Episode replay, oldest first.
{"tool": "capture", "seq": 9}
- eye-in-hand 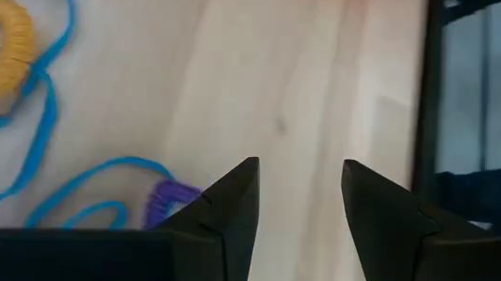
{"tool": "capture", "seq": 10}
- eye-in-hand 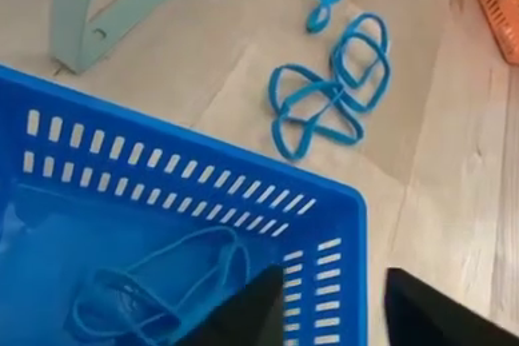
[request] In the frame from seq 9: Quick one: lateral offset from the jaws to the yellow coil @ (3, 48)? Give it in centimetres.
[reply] 10.7 cm to the left, more or less.
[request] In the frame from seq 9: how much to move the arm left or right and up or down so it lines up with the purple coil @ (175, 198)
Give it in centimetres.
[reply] Translate 5.4 cm to the left and 2.9 cm down.
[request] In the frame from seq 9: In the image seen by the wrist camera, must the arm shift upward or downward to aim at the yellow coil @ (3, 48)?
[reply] Go up to aim at the yellow coil @ (3, 48).
